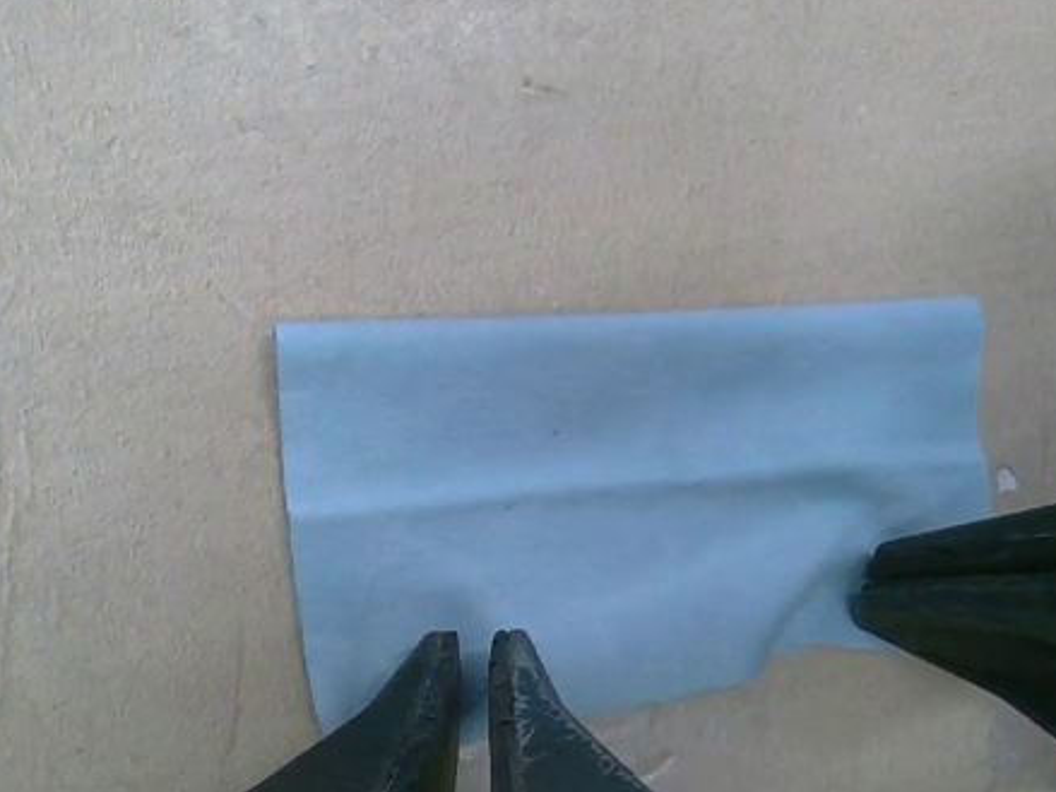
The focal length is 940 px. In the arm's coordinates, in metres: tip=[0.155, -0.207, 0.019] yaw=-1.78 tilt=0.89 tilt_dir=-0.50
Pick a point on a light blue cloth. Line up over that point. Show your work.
Light blue cloth: at (612, 487)
Spot straight below the gripper: (461, 645)
Error right in the picture ~ 0.027 m
Error up in the picture ~ 0.027 m
Picture right, in the arm's axes = (cos(yaw), sin(yaw)) = (cos(-1.78), sin(-1.78)) = (-0.208, -0.978)
Picture up, in the arm's axes = (-sin(yaw), cos(yaw)) = (0.978, -0.208)
Move = error right * picture right + error up * picture up = 0.027 * (-0.208, -0.978) + 0.027 * (0.978, -0.208) = (0.021, -0.032) m
Goal = tip + move = (0.155, -0.207) + (0.021, -0.032) = (0.176, -0.239) m
Length of the move = sqrt(0.021**2 + (-0.032)**2) = 0.038 m
Lined up before the move (within 0.02 m)? 0.038 >= 0.02, so no
